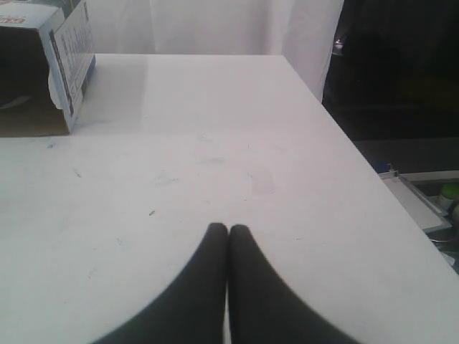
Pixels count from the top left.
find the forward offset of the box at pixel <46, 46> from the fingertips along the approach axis 12 in
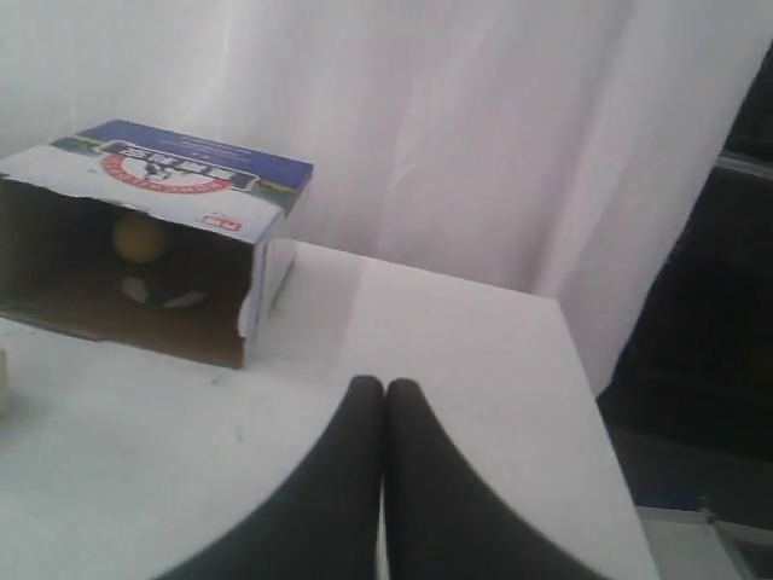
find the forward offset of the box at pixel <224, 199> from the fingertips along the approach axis 16 in
